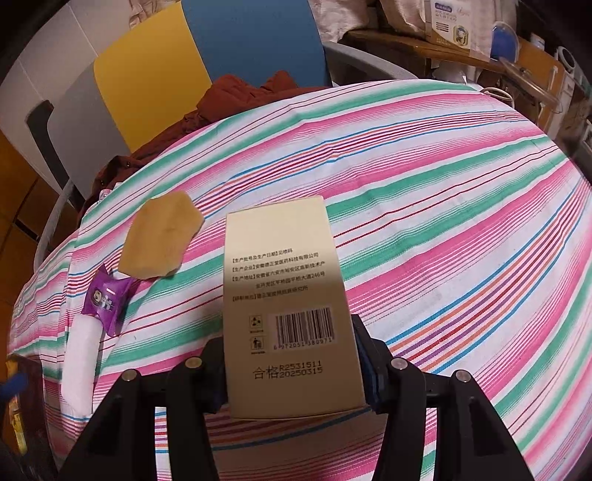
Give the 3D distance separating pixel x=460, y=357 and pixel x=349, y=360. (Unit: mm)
83 mm
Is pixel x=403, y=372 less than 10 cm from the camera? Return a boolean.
True
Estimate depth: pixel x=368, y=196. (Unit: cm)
The depth is 15.9 cm.
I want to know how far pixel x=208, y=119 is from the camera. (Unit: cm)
Pixel x=208, y=119 sits about 24.5 cm away.
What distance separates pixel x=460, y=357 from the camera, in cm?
Roughly 9.6 cm from the viewpoint.
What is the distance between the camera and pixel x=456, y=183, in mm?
Approximately 147 mm.
